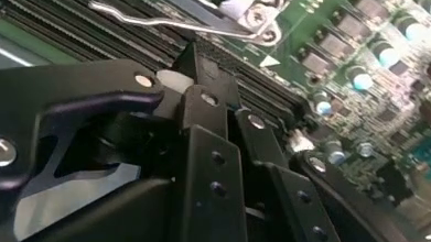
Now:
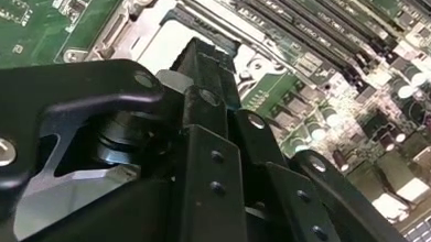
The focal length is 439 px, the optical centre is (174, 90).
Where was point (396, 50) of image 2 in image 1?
out of view
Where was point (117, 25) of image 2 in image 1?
out of view
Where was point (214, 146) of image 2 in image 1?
on the gripper
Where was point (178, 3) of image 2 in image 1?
out of view
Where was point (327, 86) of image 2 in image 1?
out of view
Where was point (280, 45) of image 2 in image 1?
out of view
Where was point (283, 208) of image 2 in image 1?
on the gripper
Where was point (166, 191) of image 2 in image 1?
on the gripper
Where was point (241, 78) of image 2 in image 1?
out of view
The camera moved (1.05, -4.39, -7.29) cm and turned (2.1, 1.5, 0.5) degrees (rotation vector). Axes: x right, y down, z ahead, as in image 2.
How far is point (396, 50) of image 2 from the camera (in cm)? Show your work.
Match in image 1: out of view, so can't triangulate
Depth ~ 22.1 cm
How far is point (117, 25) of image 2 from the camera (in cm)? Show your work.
Match in image 1: out of view, so can't triangulate
Depth ~ 21.5 cm
